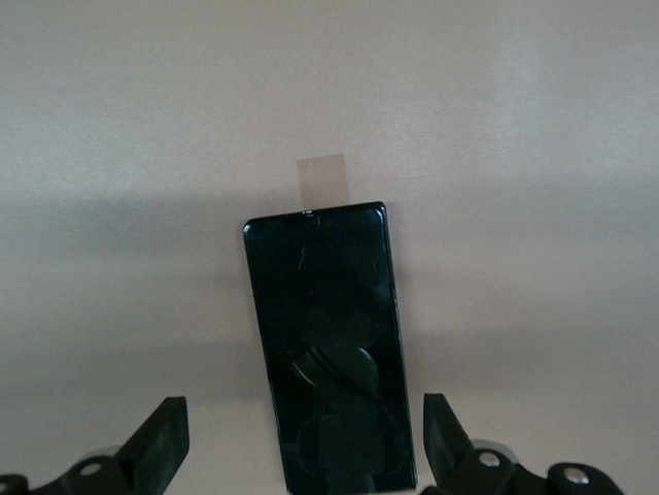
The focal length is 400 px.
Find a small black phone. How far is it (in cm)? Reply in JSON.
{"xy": [321, 270], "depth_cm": 19.2}
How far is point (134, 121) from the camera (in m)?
0.19
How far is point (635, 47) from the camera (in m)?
0.18
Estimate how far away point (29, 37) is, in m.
0.18
